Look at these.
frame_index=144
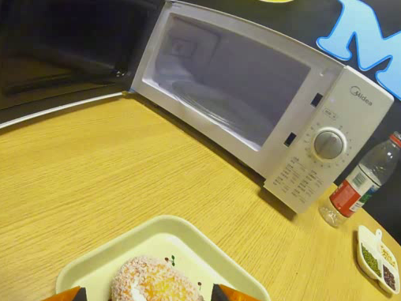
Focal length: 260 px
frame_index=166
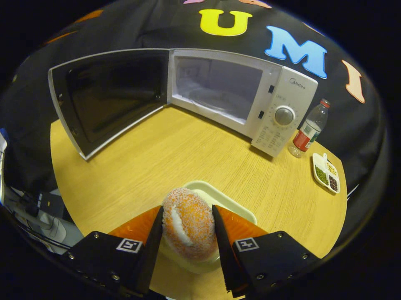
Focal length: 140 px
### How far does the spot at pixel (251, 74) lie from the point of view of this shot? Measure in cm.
Roughly 24.6cm.

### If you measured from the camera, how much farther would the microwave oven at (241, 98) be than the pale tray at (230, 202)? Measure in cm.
Roughly 10.9cm.

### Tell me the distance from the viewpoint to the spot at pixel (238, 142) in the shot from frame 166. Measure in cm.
Roughly 34.7cm.

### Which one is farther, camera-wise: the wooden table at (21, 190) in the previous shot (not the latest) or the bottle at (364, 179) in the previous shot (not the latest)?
The bottle.

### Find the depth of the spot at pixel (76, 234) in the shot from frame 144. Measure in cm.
Roughly 17.6cm.

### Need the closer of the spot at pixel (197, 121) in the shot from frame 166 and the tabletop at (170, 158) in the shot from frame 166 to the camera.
The tabletop at (170, 158) in the shot from frame 166.

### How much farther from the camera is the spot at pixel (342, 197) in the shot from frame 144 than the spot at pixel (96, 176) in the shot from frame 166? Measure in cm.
19.7cm.

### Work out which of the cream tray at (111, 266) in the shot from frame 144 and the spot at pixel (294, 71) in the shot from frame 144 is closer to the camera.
The cream tray at (111, 266) in the shot from frame 144.

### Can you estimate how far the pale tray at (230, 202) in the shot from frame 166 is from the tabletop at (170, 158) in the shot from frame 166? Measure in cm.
Roughly 15.2cm.

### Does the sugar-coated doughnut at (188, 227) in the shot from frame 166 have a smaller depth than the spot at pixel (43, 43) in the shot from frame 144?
Yes.

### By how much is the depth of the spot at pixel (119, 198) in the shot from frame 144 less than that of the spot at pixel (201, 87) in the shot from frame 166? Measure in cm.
11.9cm.

